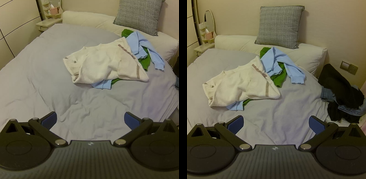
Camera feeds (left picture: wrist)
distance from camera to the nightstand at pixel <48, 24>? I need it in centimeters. 140.5 cm
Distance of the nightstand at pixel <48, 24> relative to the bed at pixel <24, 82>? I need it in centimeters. 128.2 cm
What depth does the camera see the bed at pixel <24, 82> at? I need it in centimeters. 68.9 cm
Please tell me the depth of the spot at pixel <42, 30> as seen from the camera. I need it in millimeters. 1695 mm
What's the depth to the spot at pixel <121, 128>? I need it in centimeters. 44.3 cm
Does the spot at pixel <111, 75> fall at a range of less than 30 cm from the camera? Nope
